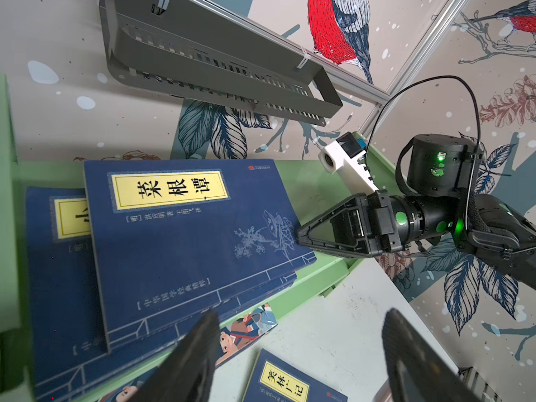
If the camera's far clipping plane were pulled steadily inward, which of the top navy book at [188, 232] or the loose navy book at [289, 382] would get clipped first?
the loose navy book

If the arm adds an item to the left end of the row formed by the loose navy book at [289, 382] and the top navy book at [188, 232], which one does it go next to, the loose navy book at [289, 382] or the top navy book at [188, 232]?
the top navy book

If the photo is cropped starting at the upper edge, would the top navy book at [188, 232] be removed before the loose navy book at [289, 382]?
yes

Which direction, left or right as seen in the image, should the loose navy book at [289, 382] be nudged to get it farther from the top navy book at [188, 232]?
right

